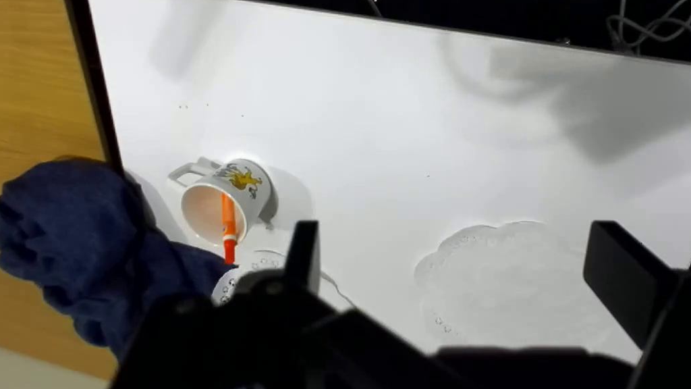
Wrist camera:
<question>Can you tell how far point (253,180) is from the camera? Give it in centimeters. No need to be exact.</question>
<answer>about 65 centimeters</answer>
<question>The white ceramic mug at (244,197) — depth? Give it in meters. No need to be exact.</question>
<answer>about 0.62 meters</answer>
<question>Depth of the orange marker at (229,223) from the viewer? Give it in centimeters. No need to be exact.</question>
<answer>about 64 centimeters</answer>
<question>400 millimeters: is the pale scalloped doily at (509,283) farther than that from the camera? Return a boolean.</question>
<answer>true</answer>
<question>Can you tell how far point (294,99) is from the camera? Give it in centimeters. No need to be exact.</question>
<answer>about 60 centimeters</answer>
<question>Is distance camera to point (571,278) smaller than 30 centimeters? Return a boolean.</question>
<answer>false</answer>
